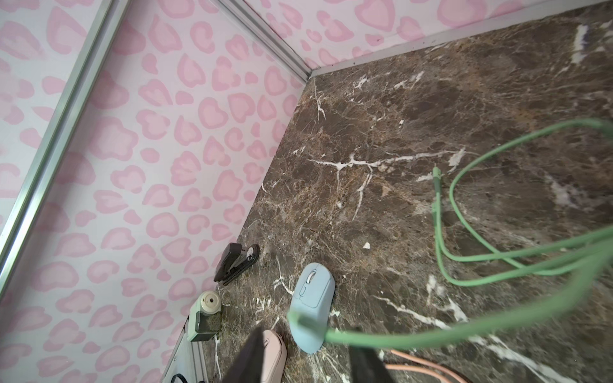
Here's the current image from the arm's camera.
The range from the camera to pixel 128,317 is 22.5 inches.
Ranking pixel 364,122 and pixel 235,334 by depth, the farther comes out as pixel 235,334.
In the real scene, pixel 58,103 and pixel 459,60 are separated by 25.5 inches, point to point.
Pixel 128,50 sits 17.2 inches from the camera.
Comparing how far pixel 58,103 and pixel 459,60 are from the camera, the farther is pixel 58,103.
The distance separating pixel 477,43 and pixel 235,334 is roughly 23.8 inches.
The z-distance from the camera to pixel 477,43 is 10.5 inches.
